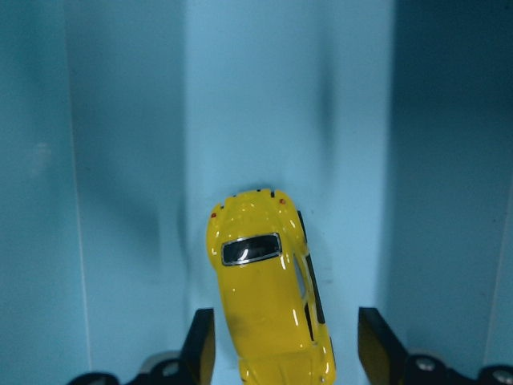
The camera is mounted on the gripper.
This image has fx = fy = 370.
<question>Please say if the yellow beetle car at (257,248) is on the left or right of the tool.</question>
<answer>Looks like left.</answer>
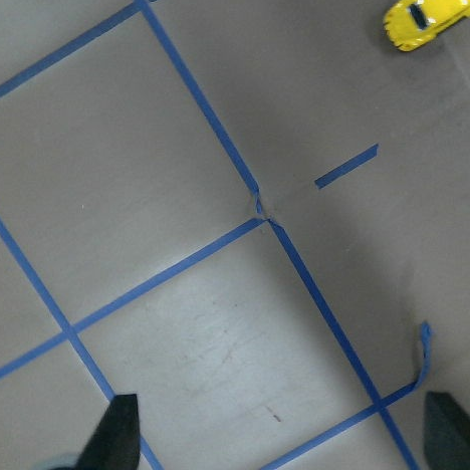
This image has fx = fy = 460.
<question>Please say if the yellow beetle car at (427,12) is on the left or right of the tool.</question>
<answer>Looks like right.</answer>
